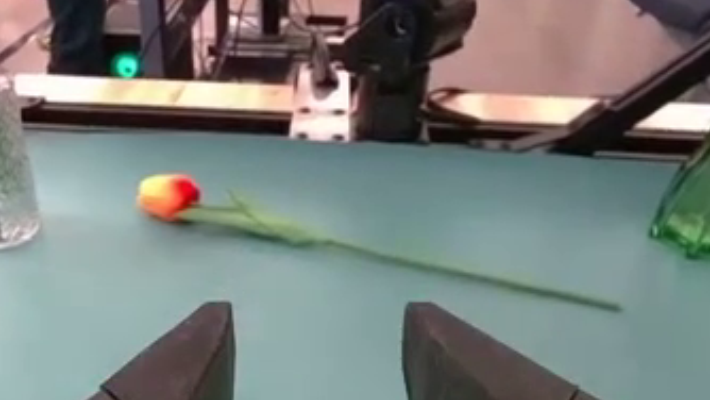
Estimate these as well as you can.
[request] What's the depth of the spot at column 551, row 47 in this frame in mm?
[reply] I'd say 3330mm.
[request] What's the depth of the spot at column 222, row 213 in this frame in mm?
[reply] I'd say 482mm.
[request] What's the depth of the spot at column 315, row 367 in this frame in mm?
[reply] I'd say 376mm.
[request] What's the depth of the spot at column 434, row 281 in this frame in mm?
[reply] I'd say 447mm.
